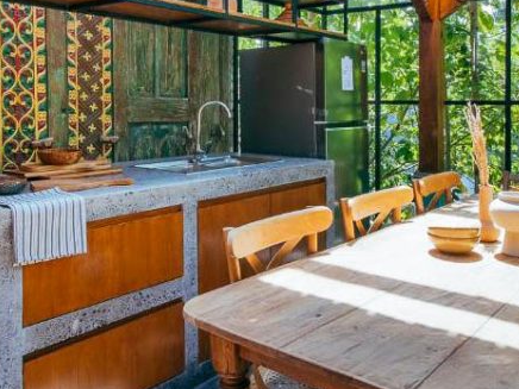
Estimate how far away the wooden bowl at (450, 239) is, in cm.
198.6
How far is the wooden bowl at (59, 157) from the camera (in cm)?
259.4
